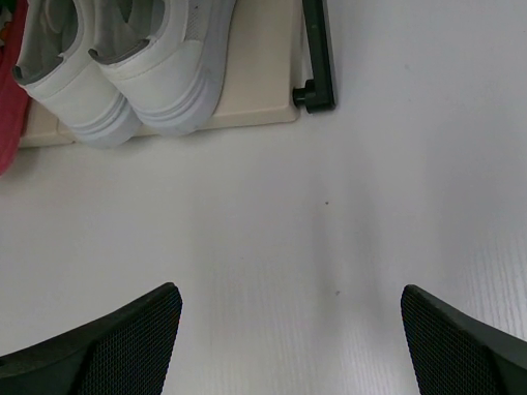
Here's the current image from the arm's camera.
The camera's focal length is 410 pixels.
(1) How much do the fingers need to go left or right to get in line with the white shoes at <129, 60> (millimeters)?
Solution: 99 mm to the left
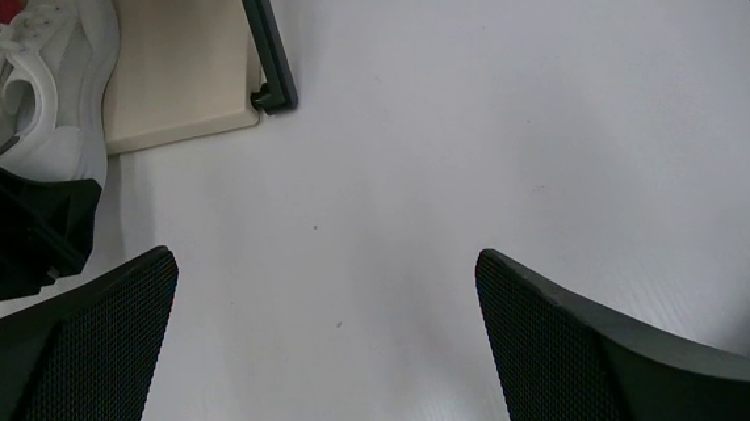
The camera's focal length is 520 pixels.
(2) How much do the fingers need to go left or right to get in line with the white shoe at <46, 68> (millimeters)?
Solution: 209 mm to the left
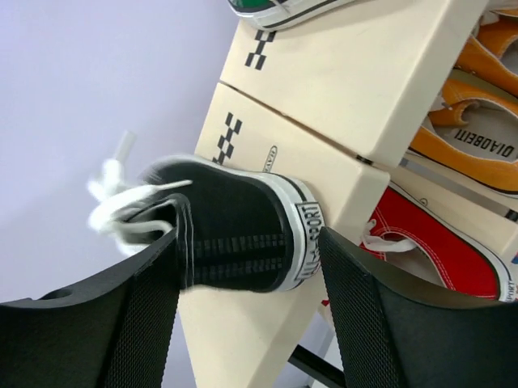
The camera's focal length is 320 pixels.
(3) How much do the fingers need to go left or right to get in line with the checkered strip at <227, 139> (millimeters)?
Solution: 27 mm to the left
